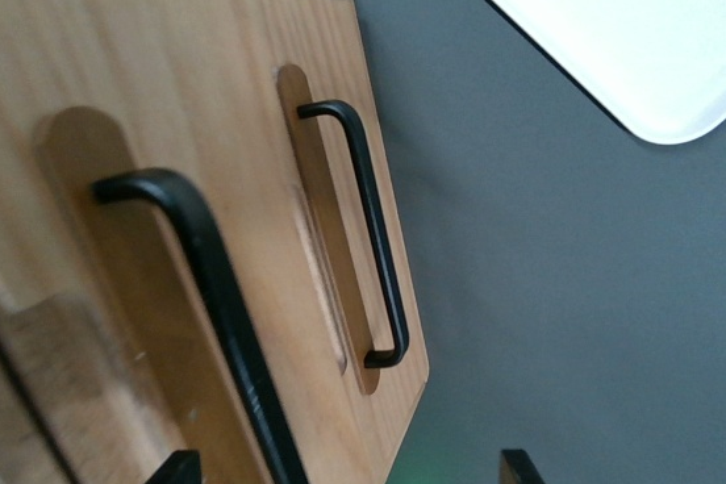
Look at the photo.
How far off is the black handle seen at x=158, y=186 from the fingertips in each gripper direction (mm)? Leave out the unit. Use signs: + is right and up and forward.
[-53, +82, +0]
